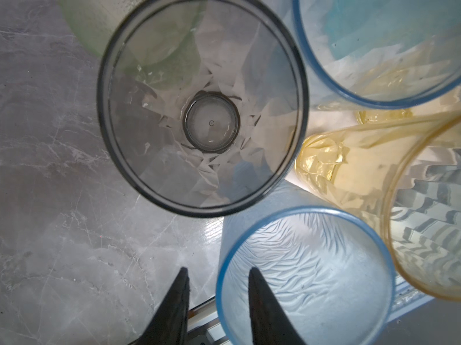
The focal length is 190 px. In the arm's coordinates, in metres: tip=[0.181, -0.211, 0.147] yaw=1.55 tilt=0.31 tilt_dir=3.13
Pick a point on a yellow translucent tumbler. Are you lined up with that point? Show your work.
Yellow translucent tumbler: pixel (390, 173)
Where the gripper would land: (218, 280)
Error right in the picture ≈ 0.075 m
Error up in the picture ≈ 0.051 m
Picture right, in the arm's axes = (cos(yaw), sin(yaw)) = (cos(1.55), sin(1.55)) = (0.021, 1.000)
Picture up, in the arm's axes = (-sin(yaw), cos(yaw)) = (-1.000, 0.021)
Move = error right × picture right + error up × picture up = 0.075 × (0.021, 1.000) + 0.051 × (-1.000, 0.021) = (-0.049, 0.076) m
New position = tip + move = (0.181, -0.211) + (-0.049, 0.076) = (0.132, -0.135) m
Length of the move = √((-0.049)² + 0.076²) = 0.090 m
Lined up (within 0.02 m)? 0.090 ≥ 0.02, so no
